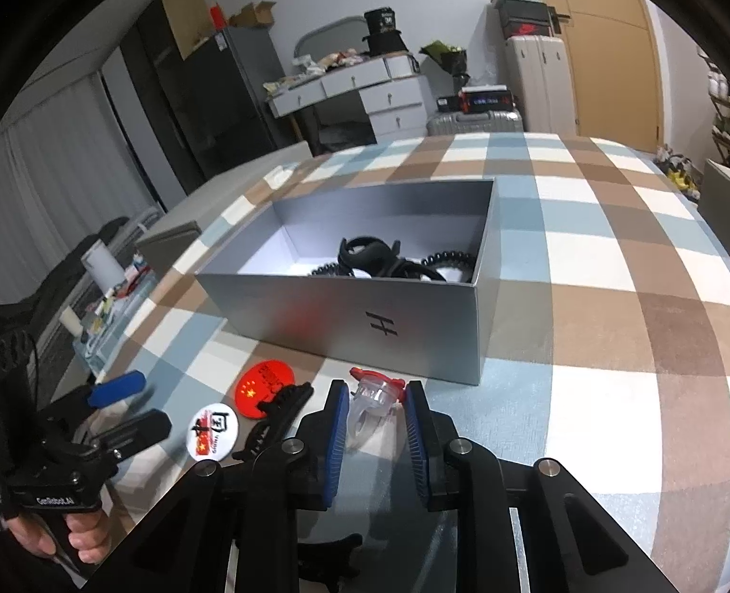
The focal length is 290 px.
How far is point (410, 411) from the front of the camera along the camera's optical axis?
3.94 inches

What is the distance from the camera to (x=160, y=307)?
324 mm

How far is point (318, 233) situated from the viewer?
9.41 inches

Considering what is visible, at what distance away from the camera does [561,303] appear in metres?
0.15

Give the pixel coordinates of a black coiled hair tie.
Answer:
[446,259]

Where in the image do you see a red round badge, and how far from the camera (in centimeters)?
(267, 380), 16.6 centimeters

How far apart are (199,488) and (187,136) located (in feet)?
9.17

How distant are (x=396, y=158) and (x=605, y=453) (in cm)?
46.3

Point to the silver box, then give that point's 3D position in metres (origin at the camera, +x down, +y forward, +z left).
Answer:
(351, 311), at (0.007, 0.128, 0.006)

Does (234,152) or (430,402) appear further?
(234,152)

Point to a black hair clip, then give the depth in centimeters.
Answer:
[274,418], 13.4 centimeters

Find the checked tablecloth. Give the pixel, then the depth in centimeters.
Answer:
[608, 316], 12.6 centimeters

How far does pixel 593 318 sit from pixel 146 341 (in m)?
0.42

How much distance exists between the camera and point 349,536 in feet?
0.28

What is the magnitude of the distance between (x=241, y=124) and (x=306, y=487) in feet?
7.33

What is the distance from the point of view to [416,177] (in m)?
0.35

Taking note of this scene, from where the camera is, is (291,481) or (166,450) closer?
(291,481)

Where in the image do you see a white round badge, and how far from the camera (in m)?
[215,430], 0.148 m

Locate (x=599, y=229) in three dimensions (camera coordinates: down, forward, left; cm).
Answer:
(-5.9, 18.1, -19.1)

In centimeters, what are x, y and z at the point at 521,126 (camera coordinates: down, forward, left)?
(-79.7, 104.8, -70.3)

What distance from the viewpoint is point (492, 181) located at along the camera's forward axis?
14.7cm

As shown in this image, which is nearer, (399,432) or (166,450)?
(399,432)

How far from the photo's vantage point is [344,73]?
129.6 centimetres
